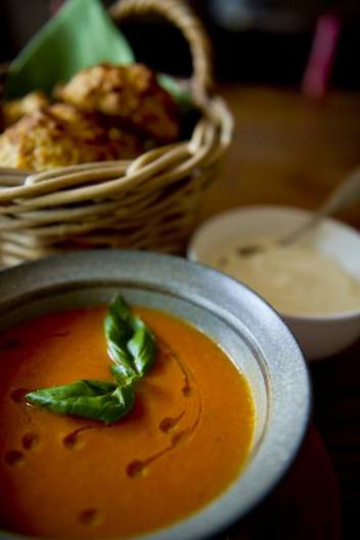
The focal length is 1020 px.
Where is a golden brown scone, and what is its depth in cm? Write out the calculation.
Position in the image: (125, 98)
Endpoints: (72, 78), (177, 119)
Apparent size = √((177 − 72)² + (119 − 78)²) = 113 px
Real size ≈ 6.8 cm
Depth = focal length × real size ÷ apparent size = 1020 × 6.8 ÷ 113 = 61.4 cm
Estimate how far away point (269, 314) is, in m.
0.506
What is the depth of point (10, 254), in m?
0.597
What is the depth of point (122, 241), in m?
0.592
